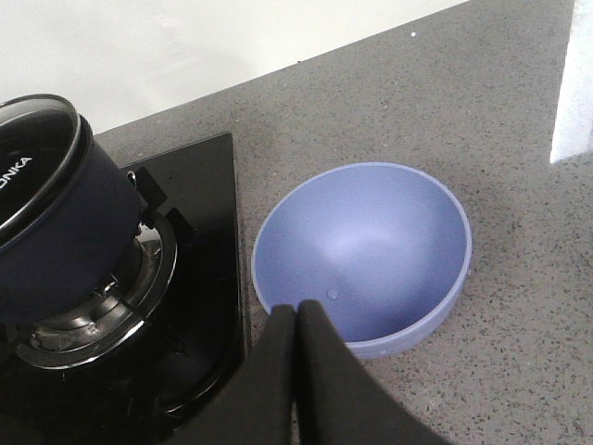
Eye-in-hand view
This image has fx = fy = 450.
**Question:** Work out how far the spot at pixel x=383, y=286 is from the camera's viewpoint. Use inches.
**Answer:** 14.2 inches

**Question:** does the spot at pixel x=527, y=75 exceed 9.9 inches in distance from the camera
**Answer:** yep

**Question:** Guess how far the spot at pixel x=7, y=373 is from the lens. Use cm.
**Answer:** 41.5 centimetres

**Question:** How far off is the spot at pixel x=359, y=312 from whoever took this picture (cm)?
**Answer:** 35.3 centimetres

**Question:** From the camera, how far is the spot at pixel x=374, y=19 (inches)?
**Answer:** 23.6 inches

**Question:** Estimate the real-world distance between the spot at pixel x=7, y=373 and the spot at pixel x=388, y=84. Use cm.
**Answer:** 48.3 centimetres

